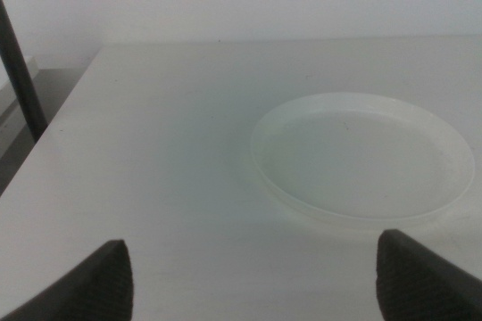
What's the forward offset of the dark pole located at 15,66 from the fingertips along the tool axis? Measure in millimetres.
291 mm
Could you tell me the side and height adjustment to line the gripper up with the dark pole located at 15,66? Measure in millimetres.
220 mm to the left, then 18 mm up
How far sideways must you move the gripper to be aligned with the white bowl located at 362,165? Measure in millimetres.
102 mm to the right
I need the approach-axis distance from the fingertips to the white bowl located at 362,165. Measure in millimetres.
236 mm
